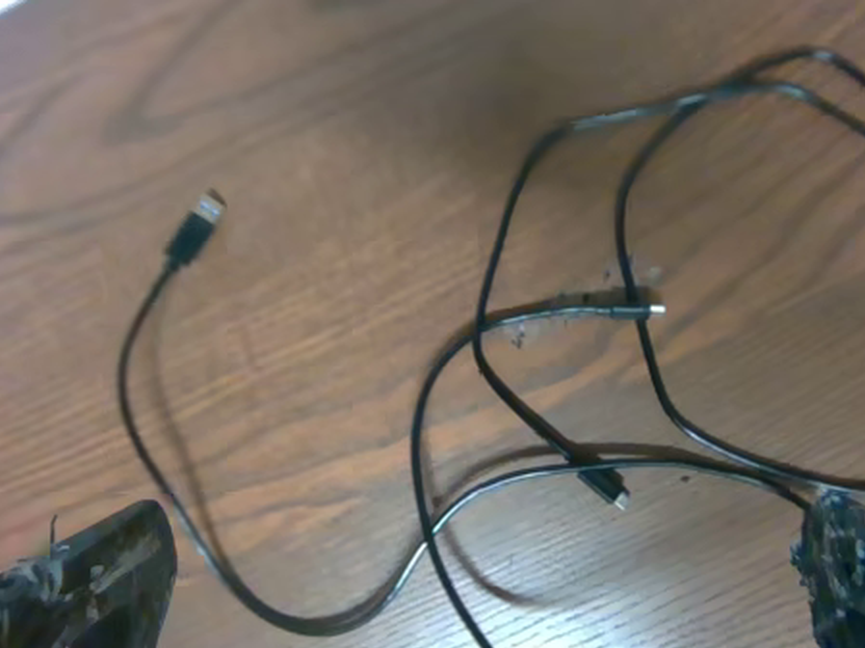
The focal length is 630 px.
The plug @ <203, 209> appears at a camera distance of 34 cm.
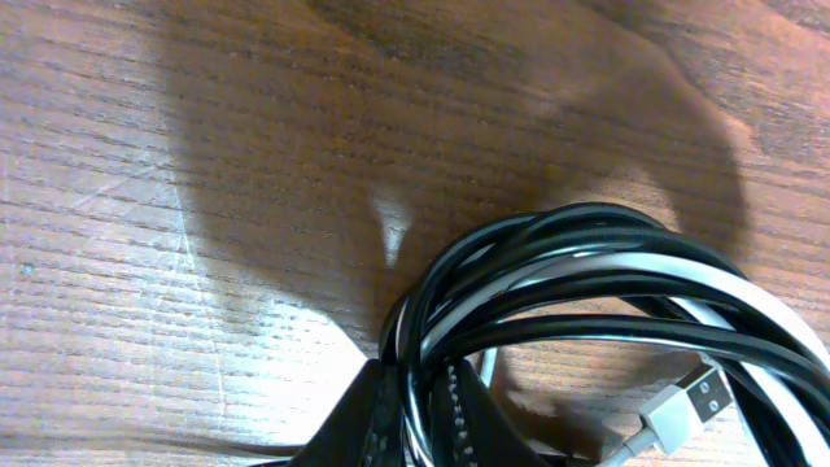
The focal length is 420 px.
The coil @ <584, 278> appears at a camera distance of 8 cm.
